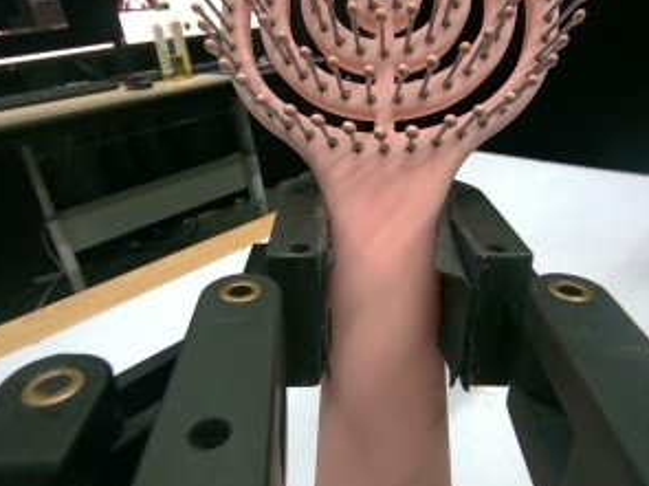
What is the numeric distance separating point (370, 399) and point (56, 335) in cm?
39.8

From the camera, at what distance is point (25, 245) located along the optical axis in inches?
60.05

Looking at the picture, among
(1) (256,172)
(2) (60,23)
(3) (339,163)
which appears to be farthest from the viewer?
(1) (256,172)

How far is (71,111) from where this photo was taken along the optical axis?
1.069 metres

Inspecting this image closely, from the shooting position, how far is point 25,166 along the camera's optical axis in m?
1.460

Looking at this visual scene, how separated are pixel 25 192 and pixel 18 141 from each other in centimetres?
60.4

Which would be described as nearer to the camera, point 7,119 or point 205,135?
point 7,119

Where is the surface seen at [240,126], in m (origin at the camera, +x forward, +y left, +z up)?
(1.848, 0.319, 0.448)

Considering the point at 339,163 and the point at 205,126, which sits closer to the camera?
the point at 339,163

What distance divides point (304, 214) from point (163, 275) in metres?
0.448

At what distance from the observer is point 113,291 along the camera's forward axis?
49.3 cm

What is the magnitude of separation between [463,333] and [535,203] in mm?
492

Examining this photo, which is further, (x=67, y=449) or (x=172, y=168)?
(x=172, y=168)

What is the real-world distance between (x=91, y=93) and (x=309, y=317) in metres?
1.506

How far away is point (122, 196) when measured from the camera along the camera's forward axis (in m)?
1.711

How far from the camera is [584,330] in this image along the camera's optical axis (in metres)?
0.063

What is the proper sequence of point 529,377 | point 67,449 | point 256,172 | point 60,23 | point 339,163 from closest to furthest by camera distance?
point 67,449, point 529,377, point 339,163, point 60,23, point 256,172

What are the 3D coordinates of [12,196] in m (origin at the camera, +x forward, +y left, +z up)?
(1.468, 0.935, 0.139)

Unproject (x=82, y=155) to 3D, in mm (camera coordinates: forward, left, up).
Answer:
(1651, 819, 299)

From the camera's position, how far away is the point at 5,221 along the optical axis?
147.7 centimetres

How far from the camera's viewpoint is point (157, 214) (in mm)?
1806

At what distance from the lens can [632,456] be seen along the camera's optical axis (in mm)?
45
